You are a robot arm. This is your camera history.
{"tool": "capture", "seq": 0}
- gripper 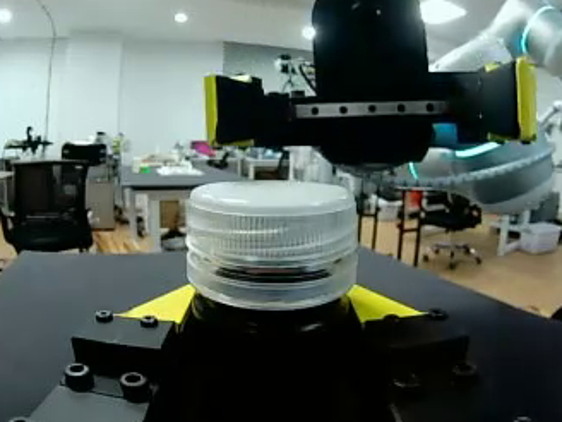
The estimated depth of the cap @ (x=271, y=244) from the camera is 82mm.
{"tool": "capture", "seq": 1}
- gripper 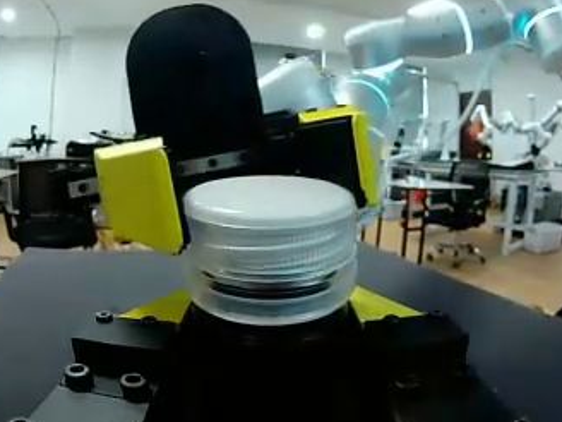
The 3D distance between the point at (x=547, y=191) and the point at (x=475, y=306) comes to 4454mm.
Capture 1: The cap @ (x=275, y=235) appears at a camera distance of 78mm.
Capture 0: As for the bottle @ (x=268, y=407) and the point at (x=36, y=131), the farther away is the point at (x=36, y=131).
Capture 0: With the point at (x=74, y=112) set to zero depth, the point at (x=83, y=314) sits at -3447mm.
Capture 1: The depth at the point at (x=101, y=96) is 3959mm.
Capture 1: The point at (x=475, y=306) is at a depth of 449mm.
